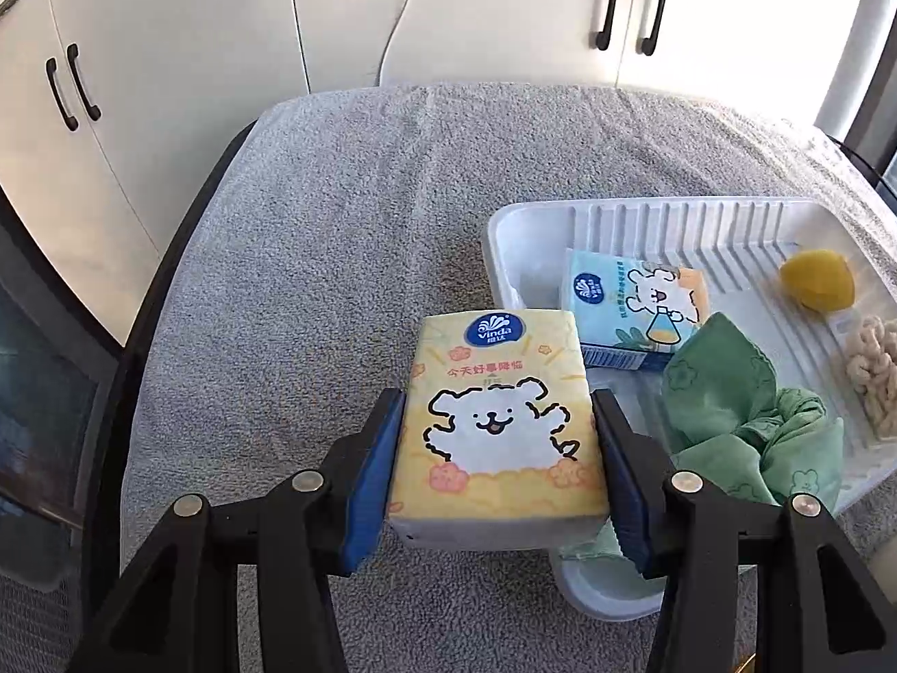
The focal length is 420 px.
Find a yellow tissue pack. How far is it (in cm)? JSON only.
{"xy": [499, 456], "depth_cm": 9.5}
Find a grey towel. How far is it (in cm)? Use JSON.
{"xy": [344, 224], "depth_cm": 24.7}
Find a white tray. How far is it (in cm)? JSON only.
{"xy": [739, 239], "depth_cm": 24.9}
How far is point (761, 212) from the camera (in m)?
0.242
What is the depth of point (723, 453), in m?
0.128
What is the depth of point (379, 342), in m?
0.197
